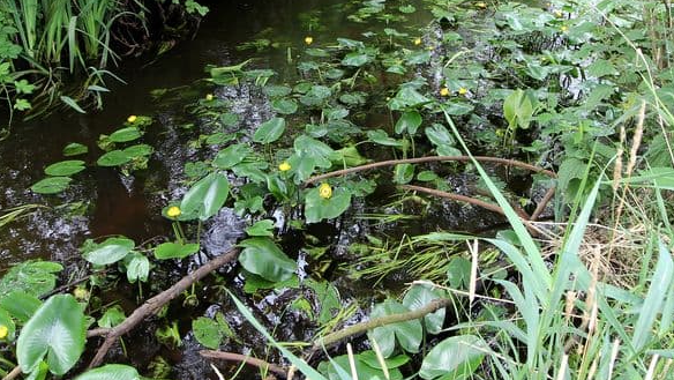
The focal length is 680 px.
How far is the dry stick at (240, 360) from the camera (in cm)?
187.0
